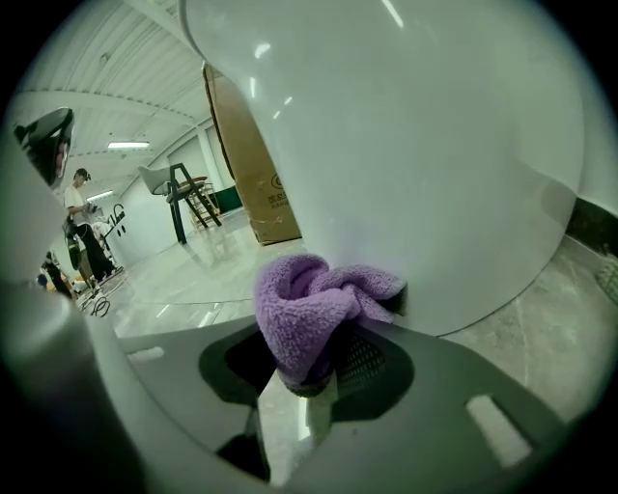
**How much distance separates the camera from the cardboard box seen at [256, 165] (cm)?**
36.1 centimeters

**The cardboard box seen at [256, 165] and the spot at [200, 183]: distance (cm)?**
112.8 centimeters

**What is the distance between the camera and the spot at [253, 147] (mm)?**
340 millimeters

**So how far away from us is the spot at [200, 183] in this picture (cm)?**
108.2 centimeters

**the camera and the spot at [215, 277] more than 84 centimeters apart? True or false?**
False

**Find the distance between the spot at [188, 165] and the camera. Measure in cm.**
340.3 centimeters

